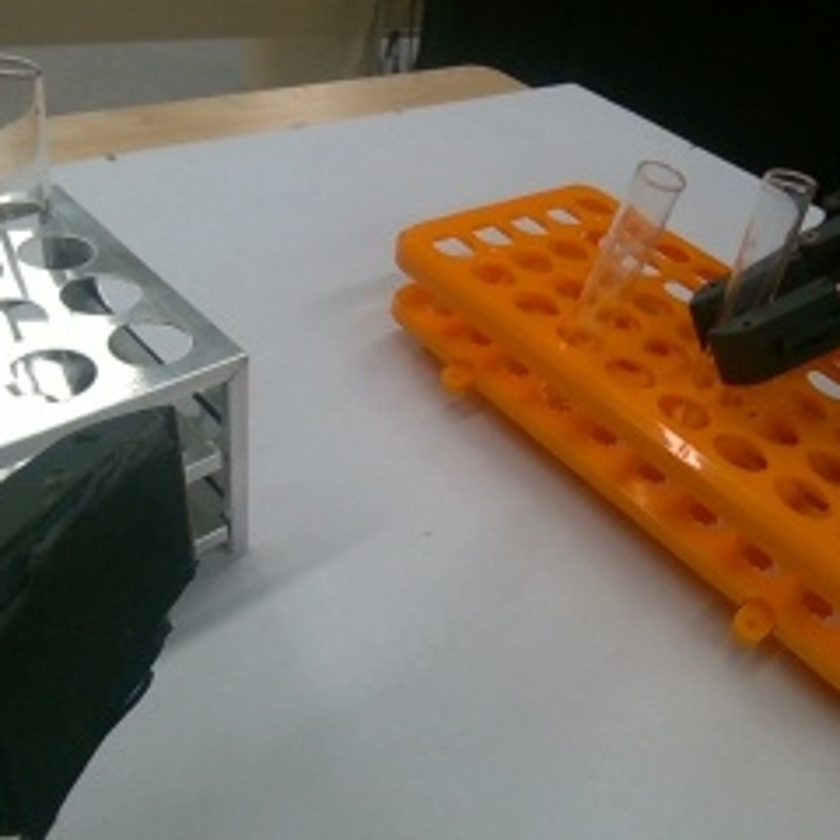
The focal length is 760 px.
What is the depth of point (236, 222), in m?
0.37
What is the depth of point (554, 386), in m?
0.26
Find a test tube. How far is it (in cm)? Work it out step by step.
Position in the image: (12, 99)
Edges: (9, 56), (17, 217)
Size in pixels = √((17 - 9)² + (217 - 56)²) = 161 px
True size ≈ 4.1 cm
Depth = focal length × true size / size in pixels = 760 × 4.1 / 161 = 19.4 cm
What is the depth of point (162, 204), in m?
0.37
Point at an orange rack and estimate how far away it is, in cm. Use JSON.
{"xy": [775, 477], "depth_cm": 23.0}
